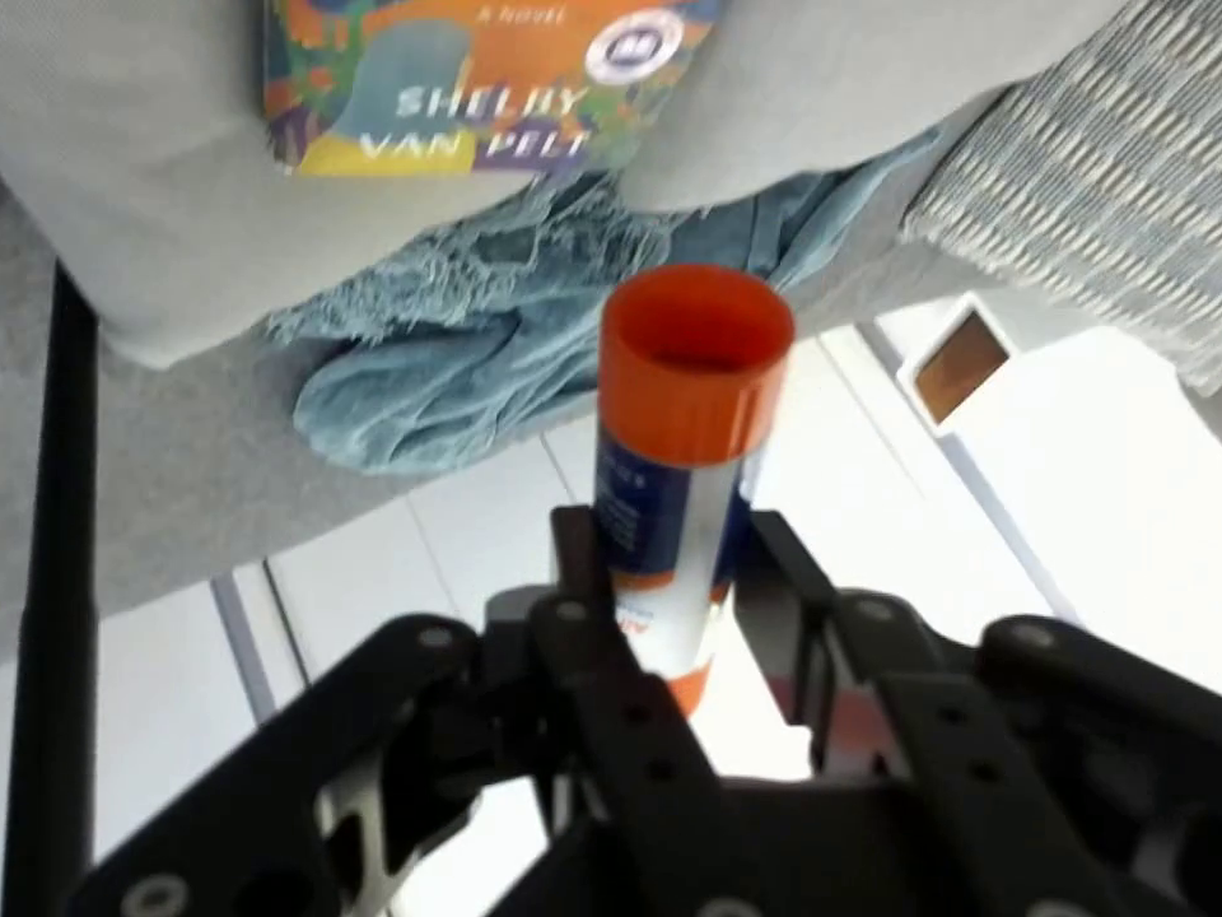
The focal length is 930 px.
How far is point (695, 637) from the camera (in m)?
0.17
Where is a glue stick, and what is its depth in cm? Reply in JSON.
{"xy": [695, 320], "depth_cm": 13.7}
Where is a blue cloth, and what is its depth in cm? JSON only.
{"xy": [458, 341], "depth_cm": 80.2}
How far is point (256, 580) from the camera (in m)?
2.21
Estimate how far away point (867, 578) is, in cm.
215.0
